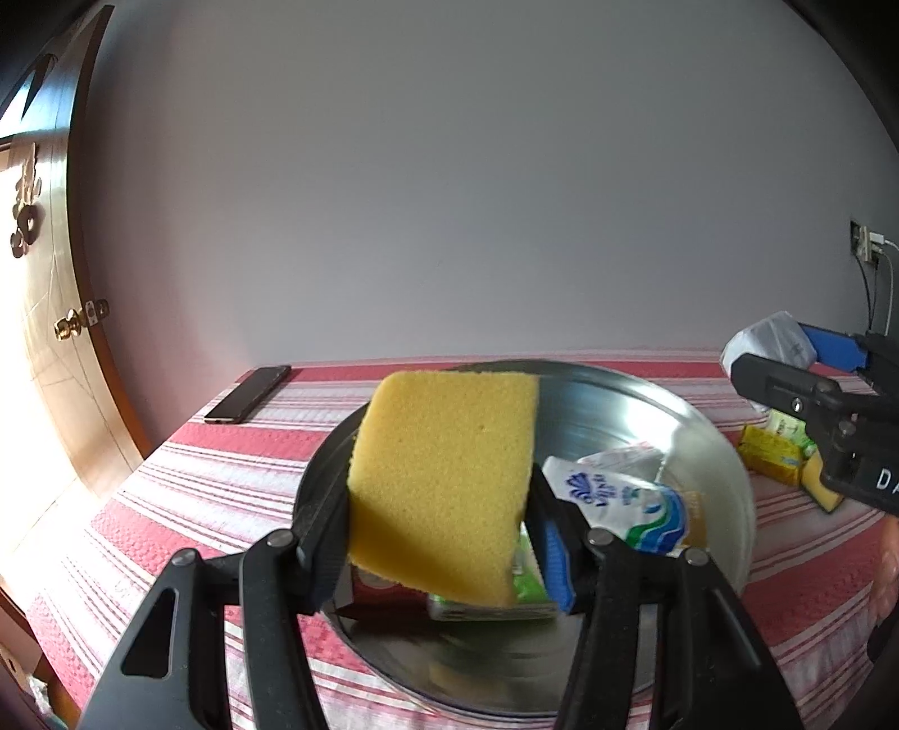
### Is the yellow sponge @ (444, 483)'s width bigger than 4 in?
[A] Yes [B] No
B

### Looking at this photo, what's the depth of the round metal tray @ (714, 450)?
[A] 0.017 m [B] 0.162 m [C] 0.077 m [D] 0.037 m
B

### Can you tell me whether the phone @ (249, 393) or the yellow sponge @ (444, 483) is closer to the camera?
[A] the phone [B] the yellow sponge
B

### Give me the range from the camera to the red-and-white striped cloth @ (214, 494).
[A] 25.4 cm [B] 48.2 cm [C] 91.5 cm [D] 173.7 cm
A

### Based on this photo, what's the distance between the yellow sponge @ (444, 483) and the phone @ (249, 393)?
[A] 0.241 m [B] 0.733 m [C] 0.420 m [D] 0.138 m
C

